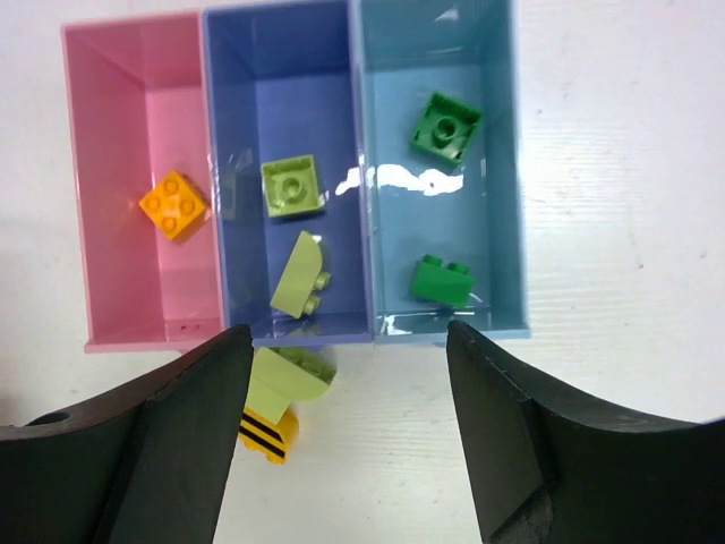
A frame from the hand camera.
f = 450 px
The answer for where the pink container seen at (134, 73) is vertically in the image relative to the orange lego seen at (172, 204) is up.
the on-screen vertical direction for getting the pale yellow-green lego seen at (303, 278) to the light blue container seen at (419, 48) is up
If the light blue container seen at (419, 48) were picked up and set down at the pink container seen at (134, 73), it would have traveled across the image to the left.
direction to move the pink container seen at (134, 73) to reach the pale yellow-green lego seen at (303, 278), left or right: right
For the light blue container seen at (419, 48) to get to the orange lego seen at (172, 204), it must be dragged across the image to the left.
